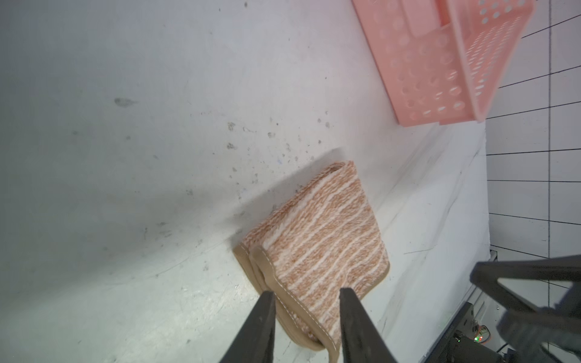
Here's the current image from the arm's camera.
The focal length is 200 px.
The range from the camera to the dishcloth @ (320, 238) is 0.172 metres.
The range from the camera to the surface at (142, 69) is 0.112 metres.
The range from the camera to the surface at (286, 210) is 0.163 metres.
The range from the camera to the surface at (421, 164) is 0.290 metres.
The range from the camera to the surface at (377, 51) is 0.214 metres.
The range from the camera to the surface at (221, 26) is 0.134 metres.
